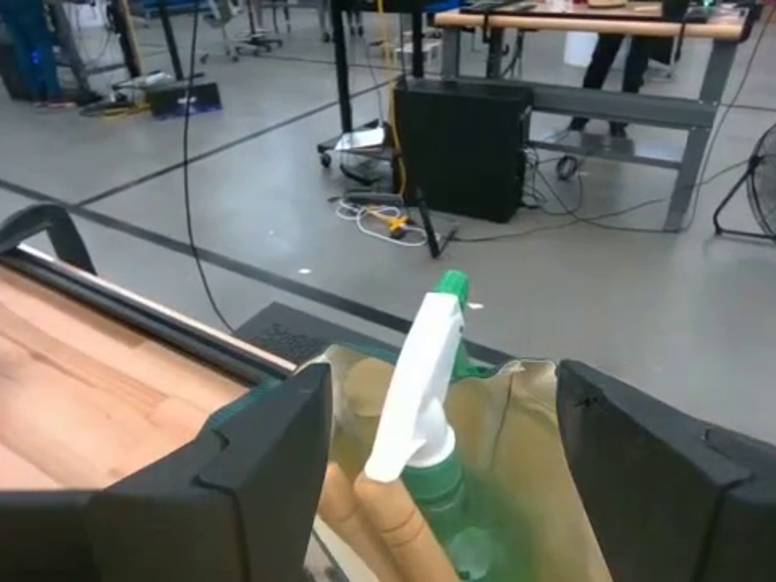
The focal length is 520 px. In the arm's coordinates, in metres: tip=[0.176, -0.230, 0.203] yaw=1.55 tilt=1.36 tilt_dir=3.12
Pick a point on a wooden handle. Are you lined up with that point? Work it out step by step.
Wooden handle: at (396, 518)
Where the gripper would land if lowered straight down: below the image
Offset right in the image: about -0.014 m
Offset up in the image: about 0.026 m
Image right, in the arm's axes = (cos(yaw), sin(yaw)) = (cos(1.55), sin(1.55)) = (0.021, 1.000)
Image up, in the arm's axes = (-sin(yaw), cos(yaw)) = (-1.000, 0.021)
Move = offset right * image right + offset up * image up = -0.014 * (0.021, 1.000) + 0.026 * (-1.000, 0.021) = (-0.026, -0.013) m
Goal = tip + move = (0.176, -0.230) + (-0.026, -0.013) = (0.150, -0.243) m
Length of the move = sqrt((-0.026)^2 + (-0.013)^2) = 0.029 m
Lined up (within 0.02 m)? 0.029 >= 0.02, so no
